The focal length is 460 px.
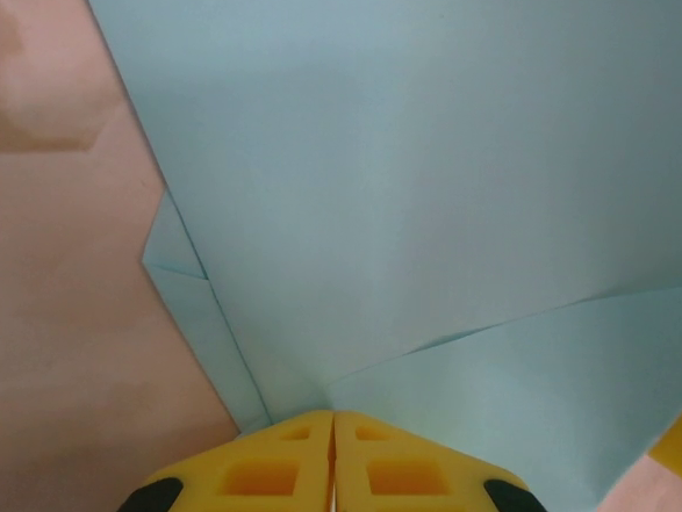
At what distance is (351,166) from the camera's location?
8.8 centimetres

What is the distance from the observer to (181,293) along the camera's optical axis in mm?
77

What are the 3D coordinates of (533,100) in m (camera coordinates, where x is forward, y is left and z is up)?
(0.113, -0.047, 0.038)

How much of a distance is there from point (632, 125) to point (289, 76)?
10.7cm

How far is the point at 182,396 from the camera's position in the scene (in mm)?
79

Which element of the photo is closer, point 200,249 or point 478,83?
point 200,249

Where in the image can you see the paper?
(430, 192)

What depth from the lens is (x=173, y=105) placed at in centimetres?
7.4

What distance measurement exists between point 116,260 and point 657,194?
0.150m

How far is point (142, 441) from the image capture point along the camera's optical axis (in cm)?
7.7

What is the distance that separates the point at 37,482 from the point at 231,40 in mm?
78

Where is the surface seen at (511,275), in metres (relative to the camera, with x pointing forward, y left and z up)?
(0.117, -0.043, -0.005)

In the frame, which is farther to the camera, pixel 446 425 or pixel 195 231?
pixel 446 425

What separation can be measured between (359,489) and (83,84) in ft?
0.232

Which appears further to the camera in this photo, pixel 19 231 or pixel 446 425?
pixel 446 425

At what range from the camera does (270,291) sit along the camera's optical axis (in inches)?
3.32

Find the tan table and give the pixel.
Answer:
[47,331]

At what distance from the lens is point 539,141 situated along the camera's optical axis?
0.116 metres

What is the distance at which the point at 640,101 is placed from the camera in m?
0.134
